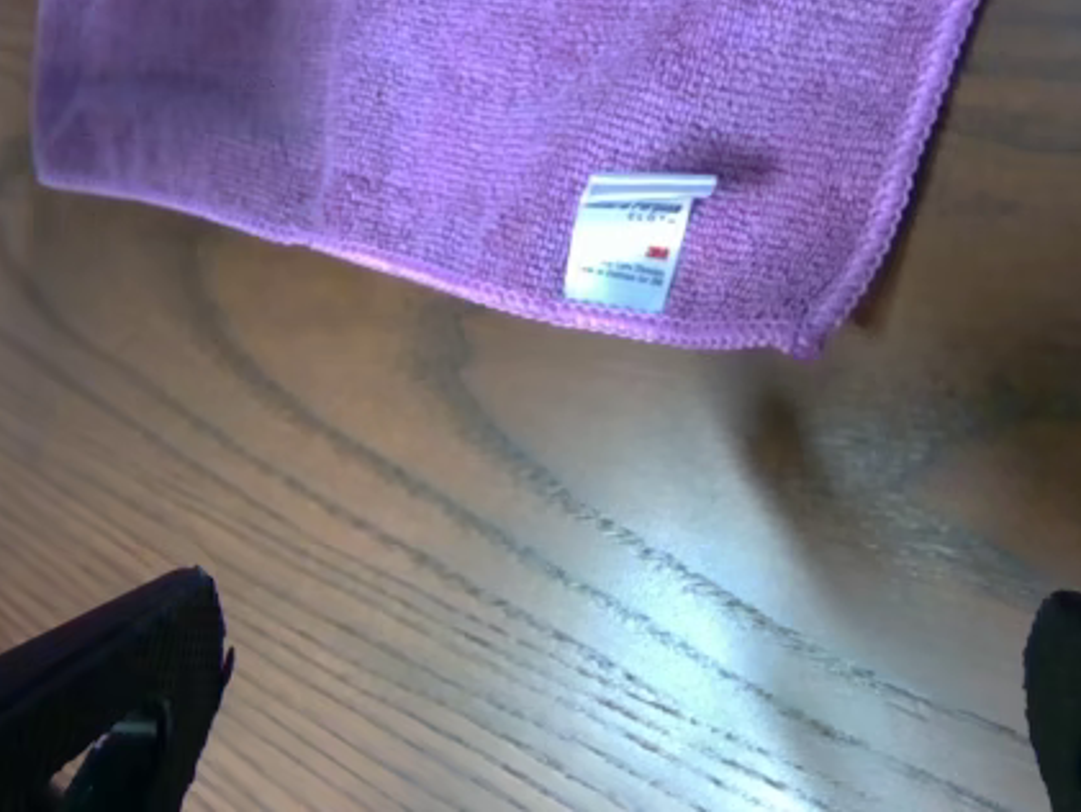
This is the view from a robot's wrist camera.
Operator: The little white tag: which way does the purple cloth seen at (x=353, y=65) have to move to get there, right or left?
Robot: right
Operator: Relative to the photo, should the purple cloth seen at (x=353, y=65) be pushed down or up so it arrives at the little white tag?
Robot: down
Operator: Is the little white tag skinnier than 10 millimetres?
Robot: no
